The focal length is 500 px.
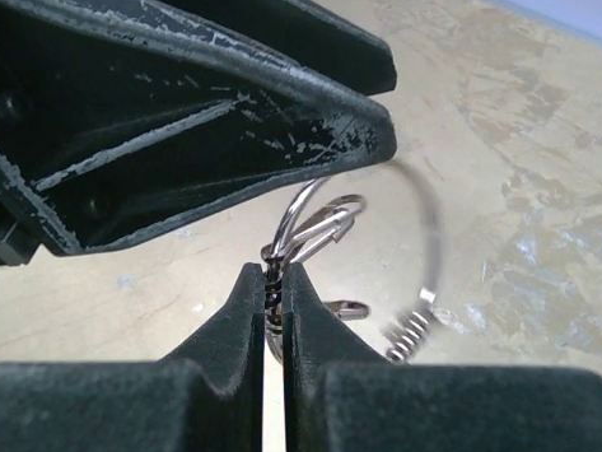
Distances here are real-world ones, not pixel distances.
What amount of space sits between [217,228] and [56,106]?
1.181 feet

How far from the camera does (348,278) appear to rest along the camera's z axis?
0.407 m

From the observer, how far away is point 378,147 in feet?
0.365

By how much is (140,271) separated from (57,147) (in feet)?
1.174

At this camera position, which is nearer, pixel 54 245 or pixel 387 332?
pixel 54 245

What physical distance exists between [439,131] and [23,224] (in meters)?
0.432

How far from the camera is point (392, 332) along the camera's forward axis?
372 millimetres

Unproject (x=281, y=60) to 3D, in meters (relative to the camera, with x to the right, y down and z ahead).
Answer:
(-0.004, -0.033, 0.100)

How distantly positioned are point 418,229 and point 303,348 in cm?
35.3

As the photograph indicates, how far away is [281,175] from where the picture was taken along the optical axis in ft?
0.383

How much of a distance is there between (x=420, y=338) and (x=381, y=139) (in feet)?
0.928

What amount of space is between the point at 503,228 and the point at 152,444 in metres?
0.415

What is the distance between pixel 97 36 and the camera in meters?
0.087

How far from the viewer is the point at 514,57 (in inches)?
21.02

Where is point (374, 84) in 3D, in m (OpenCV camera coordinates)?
(0.019, -0.037, 0.133)

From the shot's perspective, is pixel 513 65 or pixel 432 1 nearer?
pixel 513 65

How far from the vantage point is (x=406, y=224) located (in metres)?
0.429

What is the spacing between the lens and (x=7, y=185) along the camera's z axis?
0.105 meters

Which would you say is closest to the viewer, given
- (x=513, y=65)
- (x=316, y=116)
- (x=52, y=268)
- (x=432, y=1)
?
(x=316, y=116)

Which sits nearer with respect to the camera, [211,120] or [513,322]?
[211,120]

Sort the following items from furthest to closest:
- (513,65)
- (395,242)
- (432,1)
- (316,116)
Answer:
(432,1) → (513,65) → (395,242) → (316,116)

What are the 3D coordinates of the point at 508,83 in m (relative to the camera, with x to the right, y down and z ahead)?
(0.210, -0.145, 0.512)

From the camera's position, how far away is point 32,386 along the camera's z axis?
33 mm
